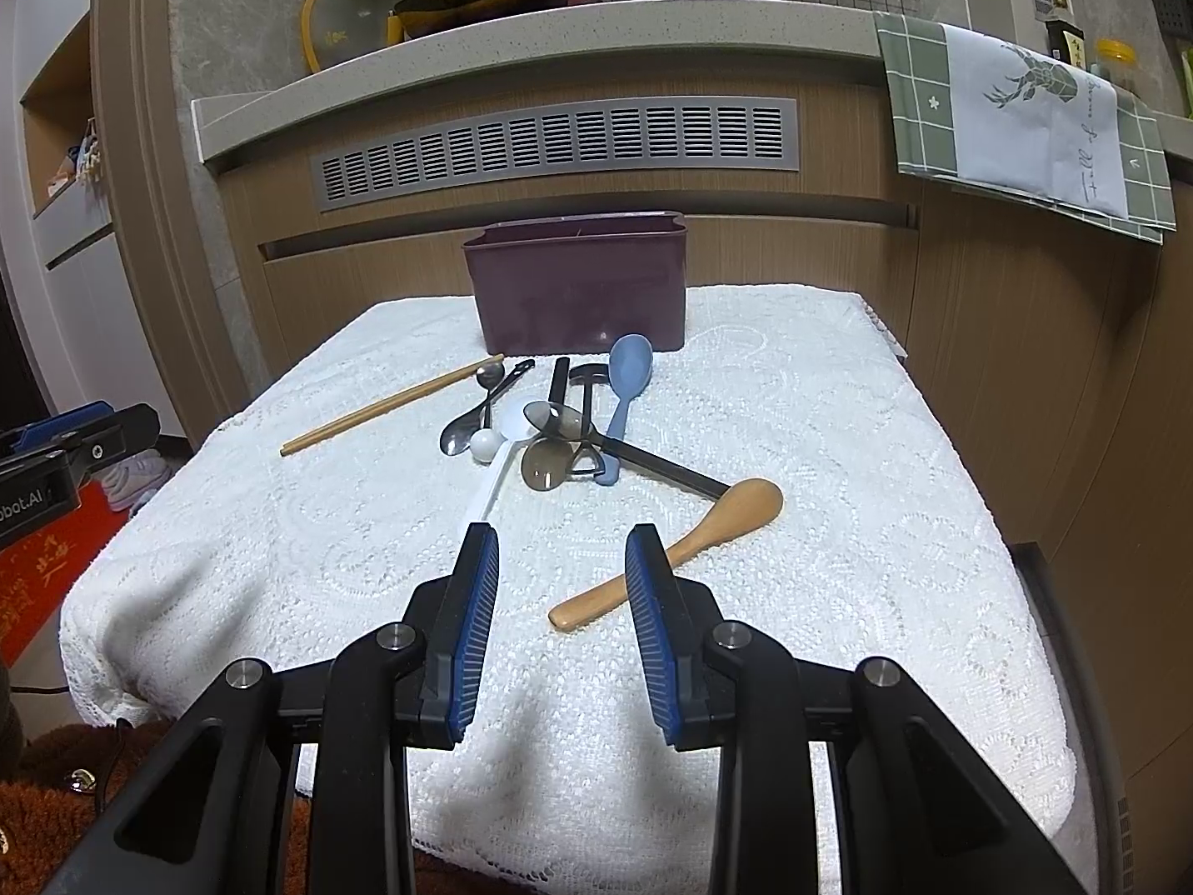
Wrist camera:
- how wide would u say the maroon utensil bin is
Options: 7.1 inches | 12.5 inches
- 7.1 inches
- Estimate the true distance between the blue spoon at (633,354) and the white cloth at (272,557).
Options: 8.1 inches | 5.7 inches | 11.6 inches
- 11.6 inches
- Which is at a greater distance from the camera, the maroon utensil bin or the white cloth at (272,557)?
Options: the white cloth | the maroon utensil bin
- the maroon utensil bin
- distance from the maroon utensil bin at (554,282) to the wooden chopstick at (383,407)?
Options: 6.8 inches | 11.7 inches | 20.1 inches | 4.0 inches
- 6.8 inches
